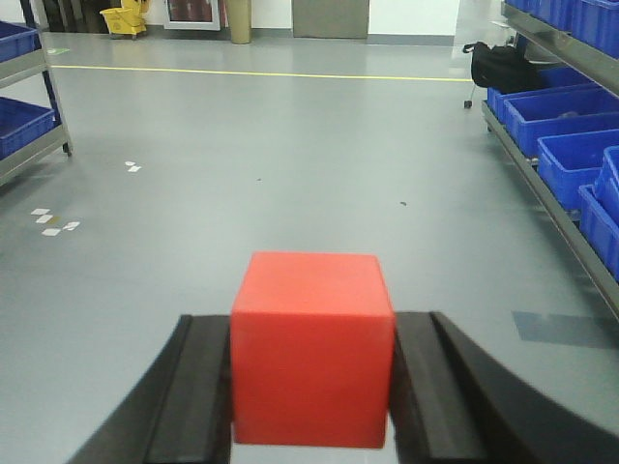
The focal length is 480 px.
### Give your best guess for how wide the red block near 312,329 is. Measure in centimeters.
3.5 cm.

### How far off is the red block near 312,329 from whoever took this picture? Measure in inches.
4.0 in.

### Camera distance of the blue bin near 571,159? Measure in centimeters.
180.6 cm.

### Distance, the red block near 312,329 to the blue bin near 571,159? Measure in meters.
1.973 m.

